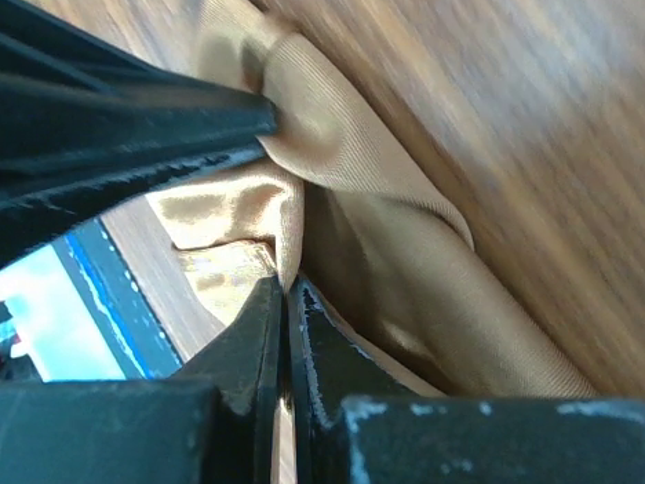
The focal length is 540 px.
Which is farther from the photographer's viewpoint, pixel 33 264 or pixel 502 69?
pixel 33 264

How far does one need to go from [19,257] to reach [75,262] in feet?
0.939

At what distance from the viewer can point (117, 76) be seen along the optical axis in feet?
0.389

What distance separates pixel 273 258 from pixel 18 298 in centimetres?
57.0

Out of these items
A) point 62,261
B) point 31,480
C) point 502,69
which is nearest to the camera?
point 31,480

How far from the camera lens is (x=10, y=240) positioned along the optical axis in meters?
0.089

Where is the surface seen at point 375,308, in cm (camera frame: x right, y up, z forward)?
(1.3, -1.7, 14.1)

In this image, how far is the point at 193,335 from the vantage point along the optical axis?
0.271 meters

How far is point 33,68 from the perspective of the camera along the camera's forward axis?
0.100m

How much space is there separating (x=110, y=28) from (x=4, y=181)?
13.7 cm

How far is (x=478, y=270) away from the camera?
11.7 cm

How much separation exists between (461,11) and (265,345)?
2.78 inches

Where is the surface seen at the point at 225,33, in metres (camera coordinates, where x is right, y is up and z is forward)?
(-0.025, 0.053, 0.135)

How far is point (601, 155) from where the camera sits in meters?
0.094

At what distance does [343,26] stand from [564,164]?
5.6 centimetres

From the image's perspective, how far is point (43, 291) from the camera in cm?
48.0

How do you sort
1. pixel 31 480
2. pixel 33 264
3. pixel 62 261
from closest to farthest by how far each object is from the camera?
pixel 31 480 → pixel 62 261 → pixel 33 264

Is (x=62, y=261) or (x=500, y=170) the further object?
(x=62, y=261)

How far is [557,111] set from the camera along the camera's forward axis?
0.096 meters

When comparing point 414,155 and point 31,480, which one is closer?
point 31,480

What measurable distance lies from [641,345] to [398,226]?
0.051 m

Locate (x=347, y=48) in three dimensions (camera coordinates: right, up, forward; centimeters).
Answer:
(0.6, 4.4, 12.3)

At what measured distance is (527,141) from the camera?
10.3 centimetres
